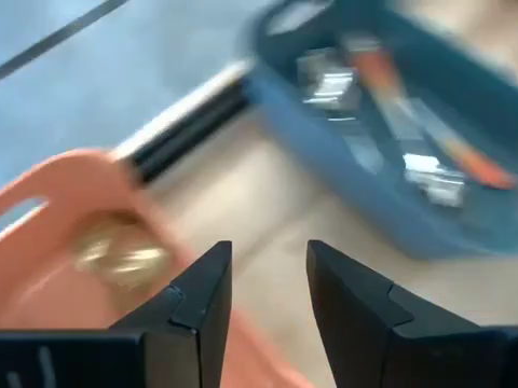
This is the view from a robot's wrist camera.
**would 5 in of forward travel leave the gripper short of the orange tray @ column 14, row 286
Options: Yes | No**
No

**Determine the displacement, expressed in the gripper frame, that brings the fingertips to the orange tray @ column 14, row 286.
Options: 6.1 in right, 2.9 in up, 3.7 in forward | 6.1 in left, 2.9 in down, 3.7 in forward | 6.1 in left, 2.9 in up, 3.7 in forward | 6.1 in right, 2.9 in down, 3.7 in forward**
6.1 in left, 2.9 in down, 3.7 in forward

